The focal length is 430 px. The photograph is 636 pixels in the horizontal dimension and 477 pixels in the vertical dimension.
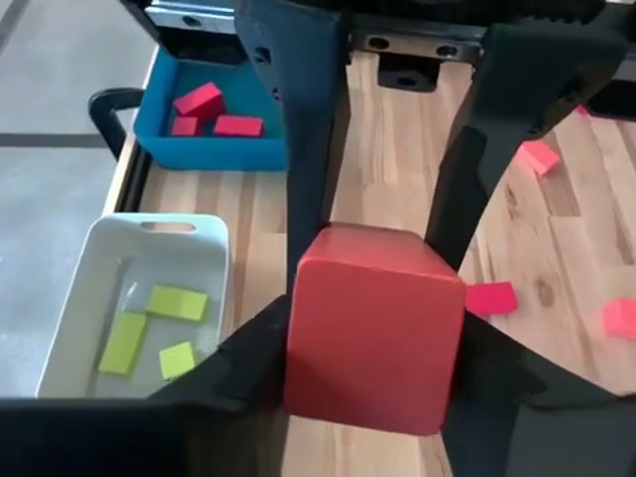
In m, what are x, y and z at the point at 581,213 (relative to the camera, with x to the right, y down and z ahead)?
(0.318, -0.030, 0.513)

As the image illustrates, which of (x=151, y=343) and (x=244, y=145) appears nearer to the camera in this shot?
(x=151, y=343)

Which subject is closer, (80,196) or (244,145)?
(244,145)

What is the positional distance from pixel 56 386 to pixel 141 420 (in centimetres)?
40.8

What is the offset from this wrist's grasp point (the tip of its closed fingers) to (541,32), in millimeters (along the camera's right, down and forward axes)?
(47, -74, 1)

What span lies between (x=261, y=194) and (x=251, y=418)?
0.487m

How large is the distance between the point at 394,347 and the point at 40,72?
2.377m

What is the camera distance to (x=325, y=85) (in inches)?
4.77

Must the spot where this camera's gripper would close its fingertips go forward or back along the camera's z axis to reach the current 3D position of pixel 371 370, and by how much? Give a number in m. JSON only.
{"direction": "back", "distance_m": 0.031}

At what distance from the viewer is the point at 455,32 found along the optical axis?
0.409 ft

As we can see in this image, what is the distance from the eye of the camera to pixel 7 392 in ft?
4.032

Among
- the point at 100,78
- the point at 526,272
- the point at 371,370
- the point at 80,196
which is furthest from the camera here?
the point at 100,78

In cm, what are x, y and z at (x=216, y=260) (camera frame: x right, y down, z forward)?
(-11.4, 2.5, 48.3)

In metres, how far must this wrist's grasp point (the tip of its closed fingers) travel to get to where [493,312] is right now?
0.383

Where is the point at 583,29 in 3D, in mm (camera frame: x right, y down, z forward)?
(70, -55, 113)

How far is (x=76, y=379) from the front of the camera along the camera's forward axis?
39.4cm

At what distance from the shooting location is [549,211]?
51.6cm

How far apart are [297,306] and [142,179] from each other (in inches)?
20.44

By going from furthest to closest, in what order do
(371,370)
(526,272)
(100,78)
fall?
(100,78), (526,272), (371,370)

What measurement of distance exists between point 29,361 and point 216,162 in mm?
1136

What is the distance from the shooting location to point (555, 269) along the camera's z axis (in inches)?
18.83

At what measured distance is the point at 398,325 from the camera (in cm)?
7.7

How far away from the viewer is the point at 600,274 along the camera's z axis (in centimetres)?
47.4

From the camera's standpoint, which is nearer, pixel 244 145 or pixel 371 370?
pixel 371 370

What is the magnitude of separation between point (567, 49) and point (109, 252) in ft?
1.456

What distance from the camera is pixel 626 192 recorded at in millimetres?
527

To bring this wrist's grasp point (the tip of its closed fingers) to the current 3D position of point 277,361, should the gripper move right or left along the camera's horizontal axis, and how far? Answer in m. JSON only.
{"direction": "left", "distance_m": 0.018}
